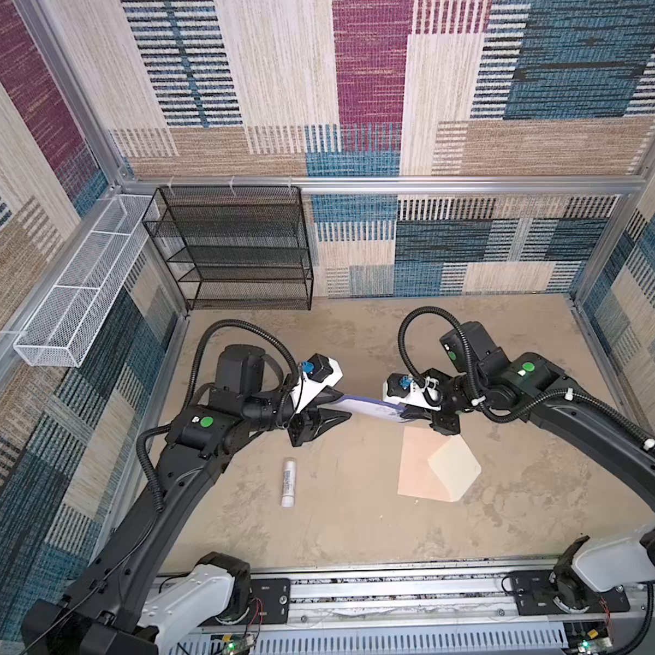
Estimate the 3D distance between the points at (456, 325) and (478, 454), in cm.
47.0
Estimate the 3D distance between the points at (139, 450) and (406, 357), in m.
0.364
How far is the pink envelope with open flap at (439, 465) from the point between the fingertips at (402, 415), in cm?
23.8
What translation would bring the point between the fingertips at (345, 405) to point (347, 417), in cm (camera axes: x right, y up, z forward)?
0.5, -1.6, -1.7
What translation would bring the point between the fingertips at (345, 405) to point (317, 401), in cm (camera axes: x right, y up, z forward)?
-4.8, 0.7, 0.0
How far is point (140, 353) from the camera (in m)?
1.042
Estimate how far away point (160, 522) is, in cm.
44.3
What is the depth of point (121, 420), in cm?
95.7
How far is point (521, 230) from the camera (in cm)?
109.5
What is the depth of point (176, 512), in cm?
46.1
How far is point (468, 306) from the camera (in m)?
1.211
